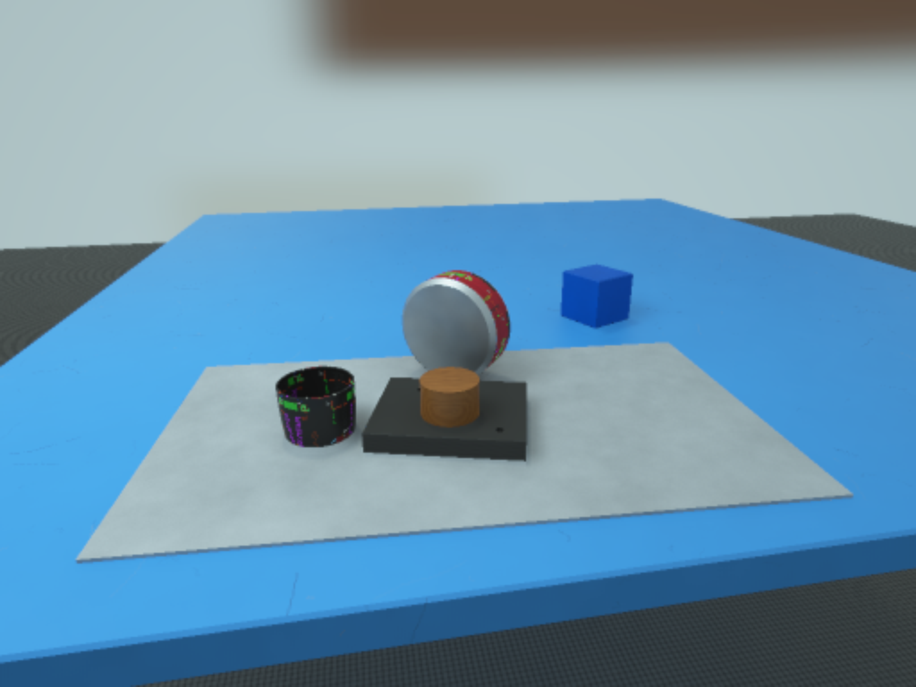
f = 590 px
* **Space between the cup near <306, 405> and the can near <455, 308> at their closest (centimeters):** 8
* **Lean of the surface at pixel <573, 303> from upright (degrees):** 0
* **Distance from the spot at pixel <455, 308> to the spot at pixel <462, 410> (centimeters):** 10
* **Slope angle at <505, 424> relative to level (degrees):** 1
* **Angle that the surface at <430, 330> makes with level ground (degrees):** 90
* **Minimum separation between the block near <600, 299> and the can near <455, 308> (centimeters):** 15
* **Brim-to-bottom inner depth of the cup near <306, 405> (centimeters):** 3
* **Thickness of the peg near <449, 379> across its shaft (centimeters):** 4
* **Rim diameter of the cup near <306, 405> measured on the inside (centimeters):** 5
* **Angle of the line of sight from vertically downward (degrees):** 68
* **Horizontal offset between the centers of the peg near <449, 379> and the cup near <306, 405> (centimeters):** 9
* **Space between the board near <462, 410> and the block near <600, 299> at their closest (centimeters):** 18
